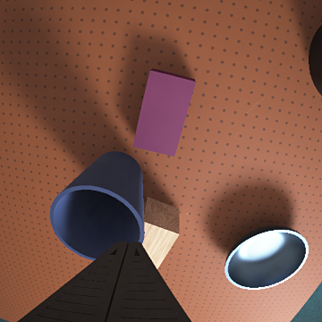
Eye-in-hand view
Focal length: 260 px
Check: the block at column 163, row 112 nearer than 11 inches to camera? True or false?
True

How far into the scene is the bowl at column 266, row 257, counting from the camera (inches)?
10.8 inches

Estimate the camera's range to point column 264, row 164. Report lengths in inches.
9.0 inches

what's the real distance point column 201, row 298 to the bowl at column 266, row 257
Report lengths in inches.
4.4 inches

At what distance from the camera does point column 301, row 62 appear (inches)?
7.3 inches

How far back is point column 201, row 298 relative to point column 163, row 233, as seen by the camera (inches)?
3.9 inches

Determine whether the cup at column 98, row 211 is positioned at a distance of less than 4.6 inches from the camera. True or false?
False

